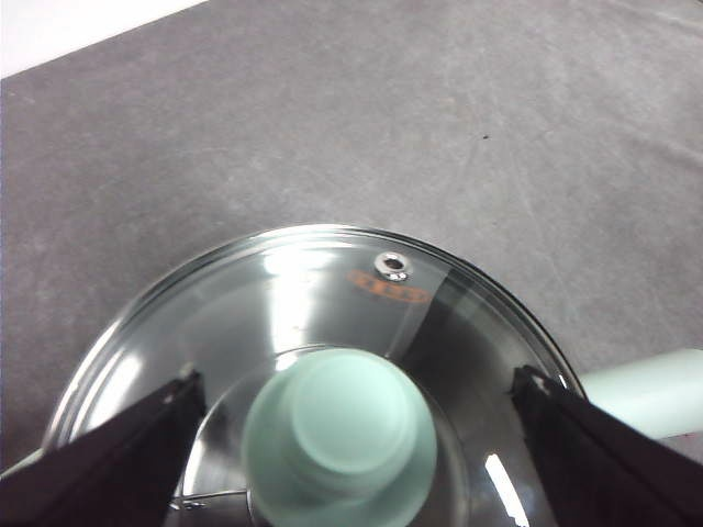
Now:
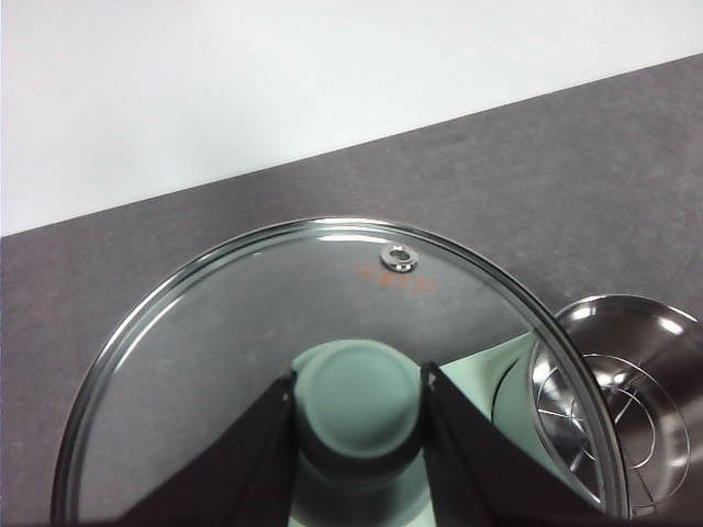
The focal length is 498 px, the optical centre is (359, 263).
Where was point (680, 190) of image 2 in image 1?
[444, 72]
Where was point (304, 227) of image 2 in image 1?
moved
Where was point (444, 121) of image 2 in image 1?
[108, 37]
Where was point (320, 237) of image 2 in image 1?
moved
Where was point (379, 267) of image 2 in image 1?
moved
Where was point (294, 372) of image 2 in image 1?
on the gripper
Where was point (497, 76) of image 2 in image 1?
out of view
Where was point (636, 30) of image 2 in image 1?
out of view
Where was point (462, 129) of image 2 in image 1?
[137, 43]
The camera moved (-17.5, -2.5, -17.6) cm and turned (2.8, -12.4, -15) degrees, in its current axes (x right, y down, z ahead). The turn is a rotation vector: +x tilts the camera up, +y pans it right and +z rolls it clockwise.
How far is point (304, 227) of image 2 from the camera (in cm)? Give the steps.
Same point in image 1: it moved, so can't triangulate
Estimated depth ≈ 17.3 cm
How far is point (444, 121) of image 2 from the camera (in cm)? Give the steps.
Same point in image 1: (108, 37)
Lens distortion: small
With the camera's turn undone = (108, 37) rotated by (-2.8, 12.4, 15) degrees = (291, 41)
Parallax in x = 291 - 444 = -153 px
Pixels from centre = 291 - 359 = -68 px
Depth = (focal length · move right - pixels from centre · move ahead) / parallax = (498 · (-17.5) - (-68) · (-17.6)) / (-153) = (-8715 - 1196.8) / (-153) = -9911.8 / (-153) = 64.8 cm
